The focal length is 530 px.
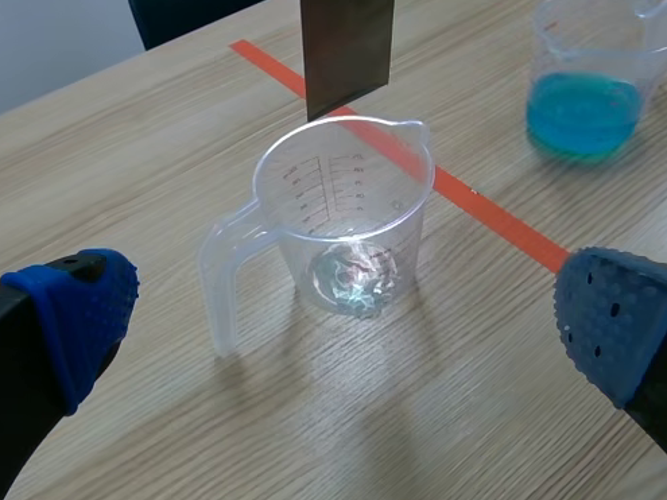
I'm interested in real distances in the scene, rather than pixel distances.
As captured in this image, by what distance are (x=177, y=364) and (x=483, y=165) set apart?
0.853ft

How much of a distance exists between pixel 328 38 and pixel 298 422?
201 mm

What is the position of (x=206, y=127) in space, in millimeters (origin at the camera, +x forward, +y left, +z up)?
(472, 115, 111)

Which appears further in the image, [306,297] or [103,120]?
[103,120]

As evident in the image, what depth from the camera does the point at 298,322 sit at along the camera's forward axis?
0.326 meters

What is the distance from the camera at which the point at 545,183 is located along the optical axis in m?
0.382

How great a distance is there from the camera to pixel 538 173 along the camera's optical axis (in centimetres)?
39.0

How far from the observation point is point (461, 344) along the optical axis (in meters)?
0.306

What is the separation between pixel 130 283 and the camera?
108mm

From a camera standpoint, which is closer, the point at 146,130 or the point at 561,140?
the point at 561,140

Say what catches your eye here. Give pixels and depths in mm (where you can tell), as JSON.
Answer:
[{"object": "clear cup", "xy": [341, 220]}, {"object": "blue-liquid cup", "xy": [590, 58], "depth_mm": 339}]

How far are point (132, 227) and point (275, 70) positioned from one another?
0.225 meters

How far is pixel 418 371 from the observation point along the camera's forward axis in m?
0.298

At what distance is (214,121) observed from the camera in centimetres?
47.5

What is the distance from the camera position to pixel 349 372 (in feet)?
0.988

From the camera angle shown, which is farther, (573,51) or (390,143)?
(573,51)

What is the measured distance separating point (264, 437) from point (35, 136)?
384mm

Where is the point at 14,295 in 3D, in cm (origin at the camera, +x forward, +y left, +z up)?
(8.3, 5.2, -0.7)
